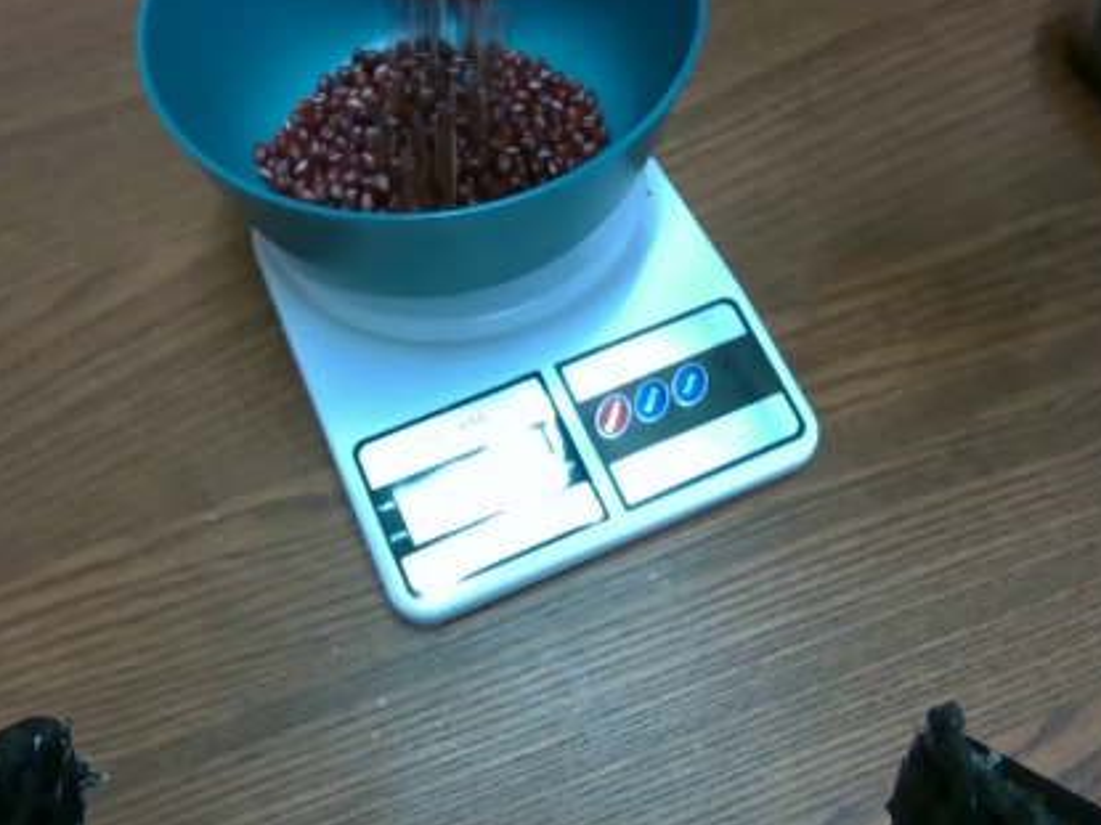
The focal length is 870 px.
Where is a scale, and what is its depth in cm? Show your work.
Position in the image: (547, 423)
Edge pixels: (326, 438), (731, 271)
Size in pixels = sqrt((731 - 326)^2 + (438 - 271)^2) = 438 px
True size ≈ 15.2 cm
Depth = focal length * true size / size in pixels = 870 * 15.2 / 438 = 30.2 cm
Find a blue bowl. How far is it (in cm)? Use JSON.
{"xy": [242, 43], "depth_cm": 29.1}
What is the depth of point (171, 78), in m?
0.26
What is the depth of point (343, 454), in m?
0.28
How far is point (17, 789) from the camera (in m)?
0.08
